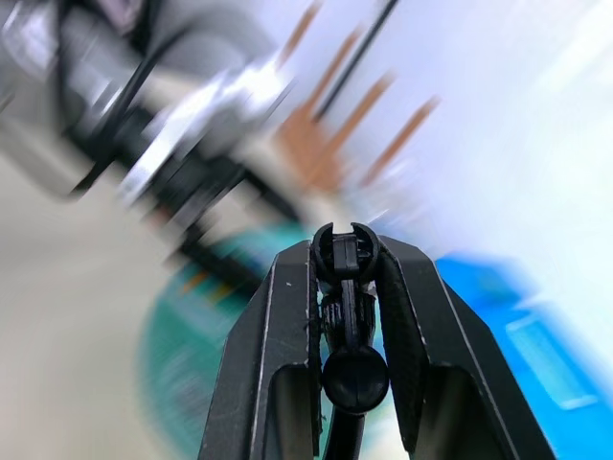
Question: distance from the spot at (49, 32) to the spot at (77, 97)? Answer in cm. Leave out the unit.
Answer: 3.7

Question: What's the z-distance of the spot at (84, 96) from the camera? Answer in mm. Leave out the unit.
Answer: 195

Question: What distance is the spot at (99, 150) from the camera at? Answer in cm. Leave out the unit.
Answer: 19.0

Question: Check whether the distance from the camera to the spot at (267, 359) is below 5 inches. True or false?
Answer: true

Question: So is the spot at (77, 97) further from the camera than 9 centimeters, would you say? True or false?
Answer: true

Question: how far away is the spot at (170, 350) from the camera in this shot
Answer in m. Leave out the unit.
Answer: 0.223

